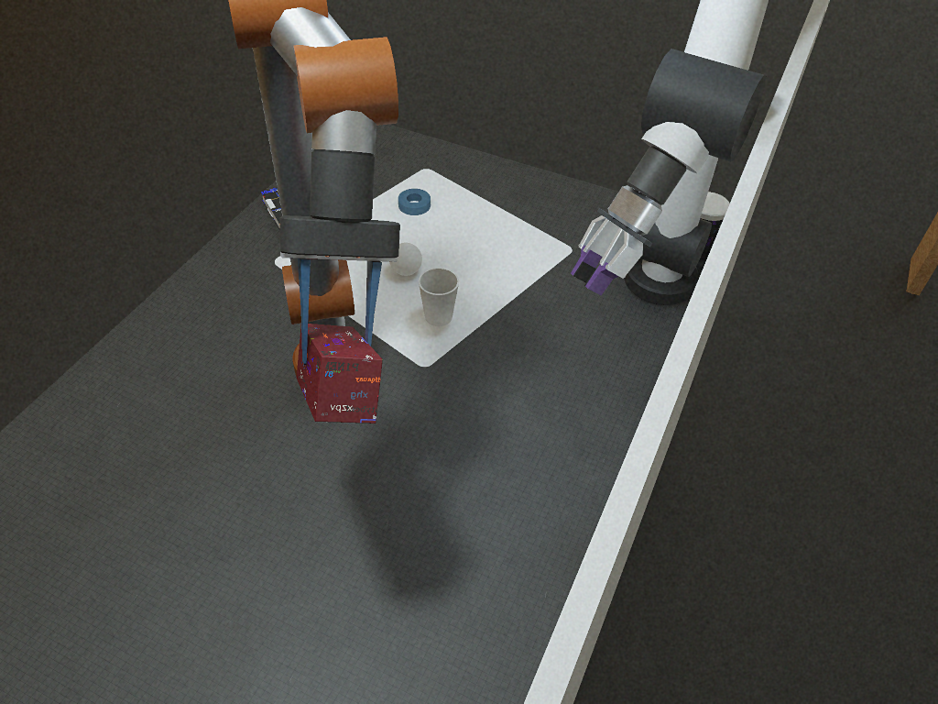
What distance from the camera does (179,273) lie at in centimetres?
153.3

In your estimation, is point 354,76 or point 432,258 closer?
point 354,76

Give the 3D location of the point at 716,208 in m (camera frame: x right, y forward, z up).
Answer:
(0.475, 1.538, 0.275)

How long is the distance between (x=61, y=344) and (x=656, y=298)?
5.869ft

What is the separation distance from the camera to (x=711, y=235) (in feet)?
5.100

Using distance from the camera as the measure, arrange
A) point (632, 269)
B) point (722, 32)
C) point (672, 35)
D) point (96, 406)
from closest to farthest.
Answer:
point (722, 32)
point (96, 406)
point (632, 269)
point (672, 35)

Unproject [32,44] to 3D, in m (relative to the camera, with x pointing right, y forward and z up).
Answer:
(-1.954, 3.591, 1.376)

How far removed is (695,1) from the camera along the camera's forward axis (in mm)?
4098

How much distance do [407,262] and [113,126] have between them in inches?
87.43

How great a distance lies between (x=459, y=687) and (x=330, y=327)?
1.596 ft

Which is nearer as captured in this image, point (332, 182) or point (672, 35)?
point (332, 182)

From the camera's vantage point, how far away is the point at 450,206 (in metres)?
1.699

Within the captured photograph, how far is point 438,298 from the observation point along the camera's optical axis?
1393mm

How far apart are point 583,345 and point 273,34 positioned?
2.596 ft

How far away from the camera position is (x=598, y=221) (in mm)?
1037

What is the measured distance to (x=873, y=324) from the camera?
2535mm

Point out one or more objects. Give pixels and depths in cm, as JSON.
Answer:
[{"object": "cup", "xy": [438, 303], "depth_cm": 140.5}]

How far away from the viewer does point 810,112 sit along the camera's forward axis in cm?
339.6
